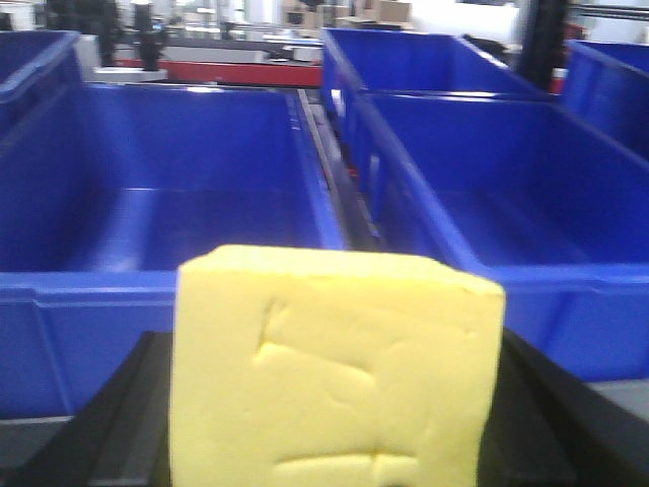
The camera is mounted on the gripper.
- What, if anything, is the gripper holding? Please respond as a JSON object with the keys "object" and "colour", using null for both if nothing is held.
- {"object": "block", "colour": "yellow"}
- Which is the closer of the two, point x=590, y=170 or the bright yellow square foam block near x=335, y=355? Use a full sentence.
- Of point x=590, y=170 and the bright yellow square foam block near x=335, y=355, the one in front from the camera's view is the bright yellow square foam block near x=335, y=355.
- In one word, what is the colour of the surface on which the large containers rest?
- Grey
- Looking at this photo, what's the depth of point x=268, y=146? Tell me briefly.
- The estimated depth of point x=268, y=146 from the camera is 0.831m.
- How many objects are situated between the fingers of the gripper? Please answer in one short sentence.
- There is one object between the fingers of the gripper.
